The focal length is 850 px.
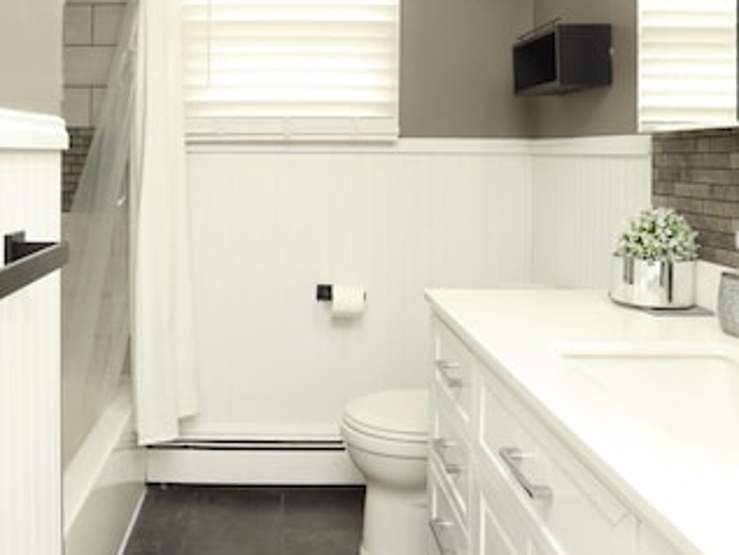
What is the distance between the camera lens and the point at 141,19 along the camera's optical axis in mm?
2641

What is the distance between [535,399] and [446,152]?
2.05 meters

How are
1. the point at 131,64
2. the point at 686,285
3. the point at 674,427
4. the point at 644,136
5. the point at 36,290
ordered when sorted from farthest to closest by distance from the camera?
the point at 131,64
the point at 644,136
the point at 686,285
the point at 674,427
the point at 36,290

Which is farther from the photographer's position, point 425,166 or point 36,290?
point 425,166

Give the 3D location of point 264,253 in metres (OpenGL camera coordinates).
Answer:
(-0.38, 0.09, -3.07)

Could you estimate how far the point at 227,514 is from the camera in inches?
112

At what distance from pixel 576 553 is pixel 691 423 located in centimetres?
50

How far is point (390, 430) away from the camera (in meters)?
2.32

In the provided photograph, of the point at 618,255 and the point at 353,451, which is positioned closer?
the point at 618,255

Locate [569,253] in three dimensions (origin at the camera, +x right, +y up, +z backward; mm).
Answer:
(634, 78, -2700)

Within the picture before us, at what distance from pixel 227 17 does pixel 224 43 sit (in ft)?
0.30

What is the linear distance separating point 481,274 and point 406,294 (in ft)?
0.93

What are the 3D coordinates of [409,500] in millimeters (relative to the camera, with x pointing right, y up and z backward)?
(111, -631, -2421)

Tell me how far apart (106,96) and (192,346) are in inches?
34.2

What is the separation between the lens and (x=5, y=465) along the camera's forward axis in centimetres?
107

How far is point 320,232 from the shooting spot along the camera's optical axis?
10.1 ft

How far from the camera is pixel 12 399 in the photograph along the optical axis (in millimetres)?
1093

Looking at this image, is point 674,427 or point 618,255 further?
point 618,255

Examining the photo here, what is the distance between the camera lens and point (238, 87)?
302 centimetres

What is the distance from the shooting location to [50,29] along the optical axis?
1239mm

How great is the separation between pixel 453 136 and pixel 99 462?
5.47 ft

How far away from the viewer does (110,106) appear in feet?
8.56

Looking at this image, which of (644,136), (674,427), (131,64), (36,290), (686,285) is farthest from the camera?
(131,64)
